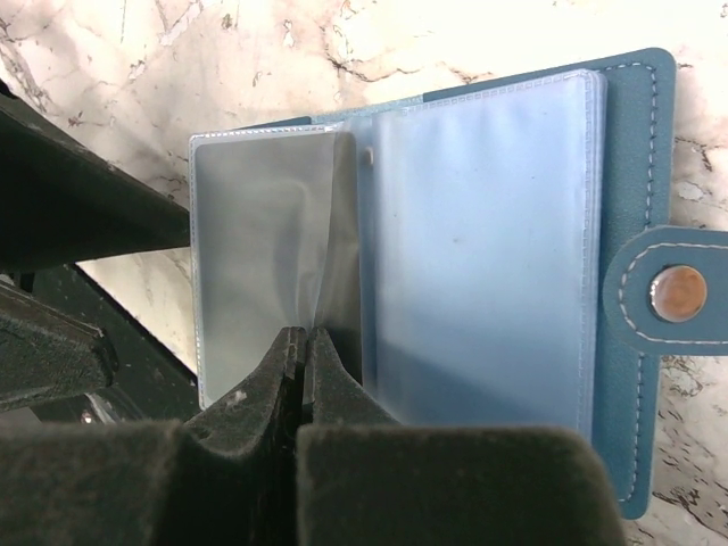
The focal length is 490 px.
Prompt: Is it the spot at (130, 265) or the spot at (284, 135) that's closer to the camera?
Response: spot at (284, 135)

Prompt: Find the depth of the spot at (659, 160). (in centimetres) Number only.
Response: 10.9

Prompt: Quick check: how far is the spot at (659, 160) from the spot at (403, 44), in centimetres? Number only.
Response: 7.6

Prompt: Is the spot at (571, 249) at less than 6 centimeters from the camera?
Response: No.

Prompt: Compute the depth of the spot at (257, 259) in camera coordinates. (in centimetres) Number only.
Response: 15.5

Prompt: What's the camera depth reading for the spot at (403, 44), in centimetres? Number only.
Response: 14.6

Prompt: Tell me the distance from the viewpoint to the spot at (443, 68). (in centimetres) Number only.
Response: 14.1

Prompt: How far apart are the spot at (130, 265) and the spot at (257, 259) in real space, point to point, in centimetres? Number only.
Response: 11.5

